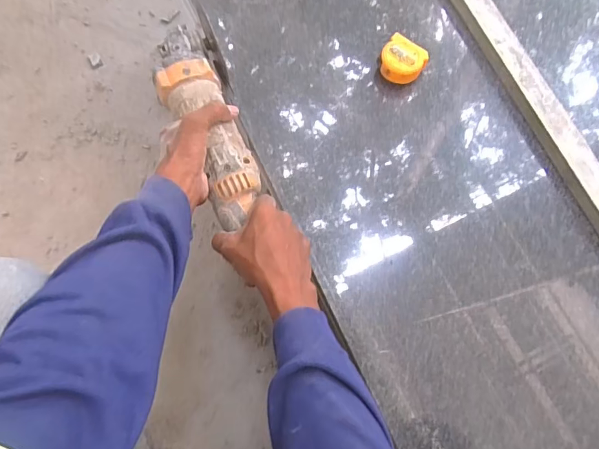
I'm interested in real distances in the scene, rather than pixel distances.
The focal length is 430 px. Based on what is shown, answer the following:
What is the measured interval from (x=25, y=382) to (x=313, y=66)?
0.479 metres

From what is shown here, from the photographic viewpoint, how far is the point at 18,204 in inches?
28.34

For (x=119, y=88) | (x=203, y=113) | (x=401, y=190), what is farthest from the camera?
(x=119, y=88)

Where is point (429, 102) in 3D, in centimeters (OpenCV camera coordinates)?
(17.7, -16.6, 57.3)

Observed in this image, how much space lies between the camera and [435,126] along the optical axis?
564 millimetres

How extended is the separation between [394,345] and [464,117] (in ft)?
1.022

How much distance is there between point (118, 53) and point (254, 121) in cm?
37.7

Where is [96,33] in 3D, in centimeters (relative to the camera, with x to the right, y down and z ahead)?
(-36.1, -34.2, 80.1)

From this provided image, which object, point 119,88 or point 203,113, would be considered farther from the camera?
point 119,88

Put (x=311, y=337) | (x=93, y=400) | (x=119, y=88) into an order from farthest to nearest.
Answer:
(x=119, y=88) > (x=311, y=337) > (x=93, y=400)

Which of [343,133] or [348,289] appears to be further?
[343,133]

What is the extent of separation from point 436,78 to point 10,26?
2.460 ft

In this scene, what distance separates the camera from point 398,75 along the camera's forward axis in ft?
1.825

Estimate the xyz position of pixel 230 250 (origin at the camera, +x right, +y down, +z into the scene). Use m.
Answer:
(-0.071, 0.027, 0.461)

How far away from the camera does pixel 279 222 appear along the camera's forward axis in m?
0.472

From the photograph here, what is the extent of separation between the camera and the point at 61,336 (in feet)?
1.028

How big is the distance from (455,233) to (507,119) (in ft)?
0.579

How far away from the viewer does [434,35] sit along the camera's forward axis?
1.950 feet

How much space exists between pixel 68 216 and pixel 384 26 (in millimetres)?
561

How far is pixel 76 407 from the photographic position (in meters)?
0.300

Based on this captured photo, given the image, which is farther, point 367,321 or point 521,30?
point 521,30

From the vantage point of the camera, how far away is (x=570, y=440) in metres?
0.453

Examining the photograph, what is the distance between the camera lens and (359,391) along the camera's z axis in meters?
0.362
